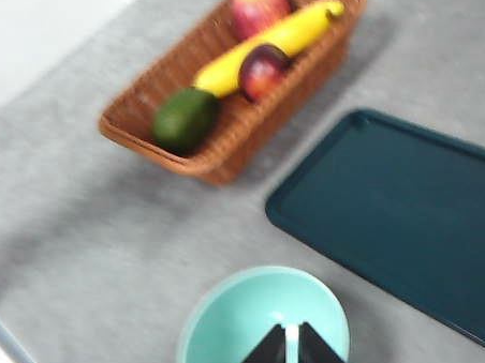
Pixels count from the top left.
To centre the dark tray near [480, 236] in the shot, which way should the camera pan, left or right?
right
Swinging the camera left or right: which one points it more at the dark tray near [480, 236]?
right
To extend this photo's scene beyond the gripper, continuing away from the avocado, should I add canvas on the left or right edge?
right
